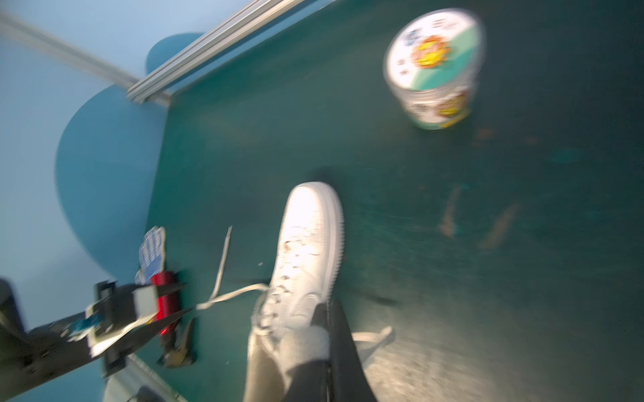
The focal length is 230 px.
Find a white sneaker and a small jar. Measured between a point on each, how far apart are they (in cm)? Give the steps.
White sneaker: pixel (312, 232), depth ~ 28.2 cm
Small jar: pixel (434, 52), depth ~ 21.6 cm
Offset across the image ~ 21.1 cm
Depth offset = 28.2 - 21.6 = 6.6 cm
Straight-line distance = sqrt(offset across the image**2 + depth offset**2) = sqrt(21.1**2 + 6.6**2) = 22.1 cm
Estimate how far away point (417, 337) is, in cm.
25.3
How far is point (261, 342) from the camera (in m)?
0.237
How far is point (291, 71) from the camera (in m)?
0.453
